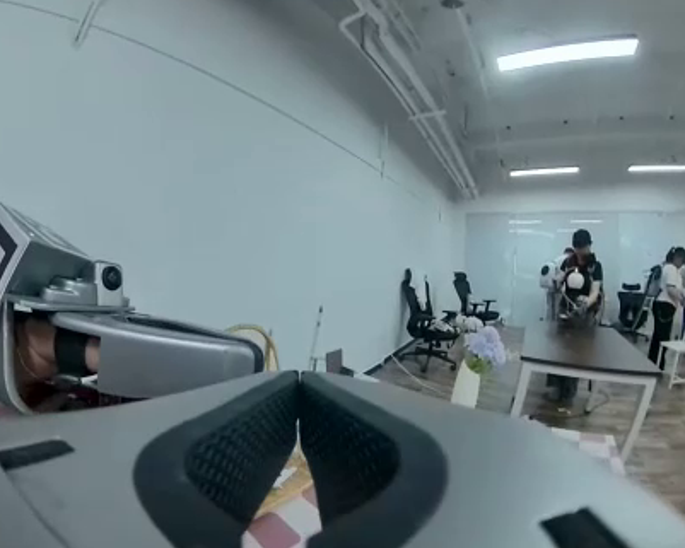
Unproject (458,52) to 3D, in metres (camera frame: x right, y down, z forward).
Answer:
(1.401, -2.384, 2.177)

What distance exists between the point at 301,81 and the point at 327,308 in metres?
1.64

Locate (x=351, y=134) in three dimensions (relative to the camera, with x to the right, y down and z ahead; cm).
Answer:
(9.8, -115.5, 195.1)

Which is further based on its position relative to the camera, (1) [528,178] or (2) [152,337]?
(1) [528,178]

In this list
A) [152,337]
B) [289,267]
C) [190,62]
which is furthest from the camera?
[289,267]

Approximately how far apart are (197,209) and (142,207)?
250 mm

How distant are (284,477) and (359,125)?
92.82 inches

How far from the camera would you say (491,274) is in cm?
468.9

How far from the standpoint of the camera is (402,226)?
2.87 metres

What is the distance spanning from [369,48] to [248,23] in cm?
84.1

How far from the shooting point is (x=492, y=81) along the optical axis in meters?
2.56

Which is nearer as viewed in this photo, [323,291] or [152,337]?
[152,337]

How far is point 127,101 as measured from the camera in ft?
2.22

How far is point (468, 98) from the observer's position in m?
3.00

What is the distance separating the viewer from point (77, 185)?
0.60 meters

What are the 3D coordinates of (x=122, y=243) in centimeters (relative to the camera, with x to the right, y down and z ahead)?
(-85.7, -9.9, 78.3)

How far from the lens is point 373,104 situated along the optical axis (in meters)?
2.22

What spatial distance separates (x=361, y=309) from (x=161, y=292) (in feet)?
5.43

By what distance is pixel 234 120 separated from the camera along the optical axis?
110.8cm

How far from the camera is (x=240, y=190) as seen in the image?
3.939 feet

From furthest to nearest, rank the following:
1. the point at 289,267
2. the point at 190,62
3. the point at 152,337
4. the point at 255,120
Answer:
1. the point at 289,267
2. the point at 255,120
3. the point at 190,62
4. the point at 152,337

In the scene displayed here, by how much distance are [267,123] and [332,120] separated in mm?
659

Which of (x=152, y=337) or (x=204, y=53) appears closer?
(x=152, y=337)
